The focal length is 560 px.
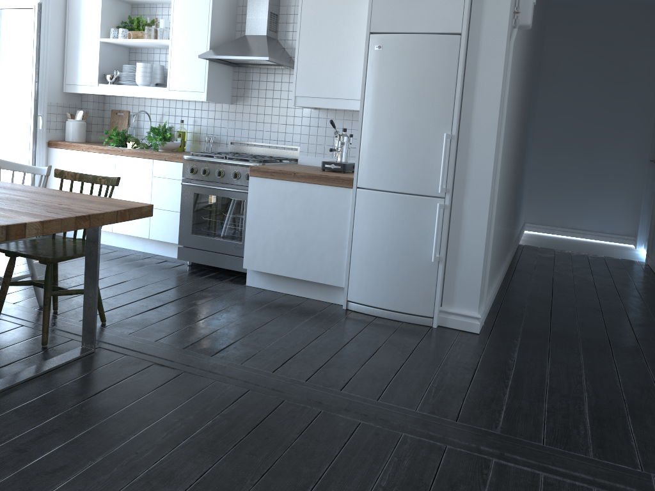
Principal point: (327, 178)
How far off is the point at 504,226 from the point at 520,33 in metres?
1.55

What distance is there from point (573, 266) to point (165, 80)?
441 cm

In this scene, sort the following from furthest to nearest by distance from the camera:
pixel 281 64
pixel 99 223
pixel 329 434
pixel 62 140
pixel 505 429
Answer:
pixel 62 140
pixel 281 64
pixel 99 223
pixel 505 429
pixel 329 434

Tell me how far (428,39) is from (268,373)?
212cm

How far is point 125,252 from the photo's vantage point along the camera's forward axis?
4.79 m

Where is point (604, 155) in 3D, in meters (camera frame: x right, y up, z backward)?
(3.68, 0.30, -7.50)

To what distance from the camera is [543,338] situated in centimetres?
348

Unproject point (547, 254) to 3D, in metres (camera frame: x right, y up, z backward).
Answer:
(2.46, -0.85, -6.30)

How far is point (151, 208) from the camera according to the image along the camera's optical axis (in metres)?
2.89

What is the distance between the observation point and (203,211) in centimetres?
436

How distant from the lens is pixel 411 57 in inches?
136

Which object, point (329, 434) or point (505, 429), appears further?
point (505, 429)

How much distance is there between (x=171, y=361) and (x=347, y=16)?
2.55 meters

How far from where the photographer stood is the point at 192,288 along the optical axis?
3.92m

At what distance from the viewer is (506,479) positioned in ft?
6.48

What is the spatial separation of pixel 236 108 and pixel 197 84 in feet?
1.43

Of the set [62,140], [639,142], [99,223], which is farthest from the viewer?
[639,142]

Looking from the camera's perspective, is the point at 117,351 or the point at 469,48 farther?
the point at 469,48

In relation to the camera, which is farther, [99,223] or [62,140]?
[62,140]

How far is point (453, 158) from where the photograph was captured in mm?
3426

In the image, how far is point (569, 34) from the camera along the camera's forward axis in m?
7.59

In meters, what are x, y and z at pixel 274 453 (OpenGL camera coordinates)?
(-0.19, -0.99, -2.02)

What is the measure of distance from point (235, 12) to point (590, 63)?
5051mm
